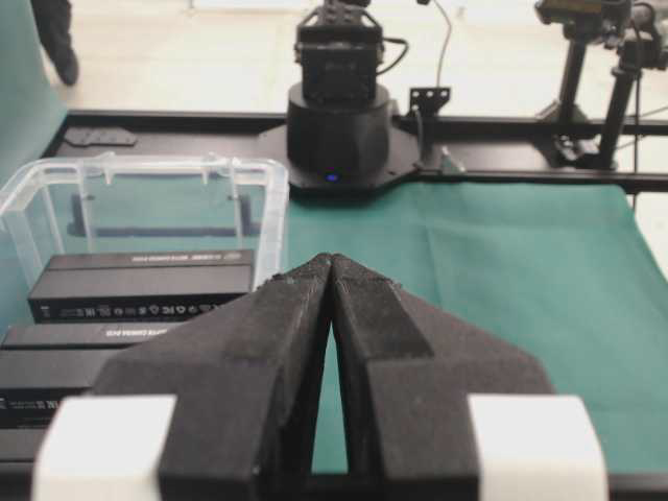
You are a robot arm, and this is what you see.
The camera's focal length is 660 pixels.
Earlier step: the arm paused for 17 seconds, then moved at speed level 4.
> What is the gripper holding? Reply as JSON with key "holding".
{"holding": null}
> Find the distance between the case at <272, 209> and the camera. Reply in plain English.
It's 410mm away.
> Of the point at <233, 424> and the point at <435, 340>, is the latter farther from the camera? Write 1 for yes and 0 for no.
1
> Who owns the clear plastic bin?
I can't tell from the photo who owns the bin.
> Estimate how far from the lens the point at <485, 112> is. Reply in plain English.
Roughly 2796mm from the viewpoint.
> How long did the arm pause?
17 seconds
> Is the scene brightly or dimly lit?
The scene is brightly lit.
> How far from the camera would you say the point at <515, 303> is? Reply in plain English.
It's roughly 592mm from the lens.
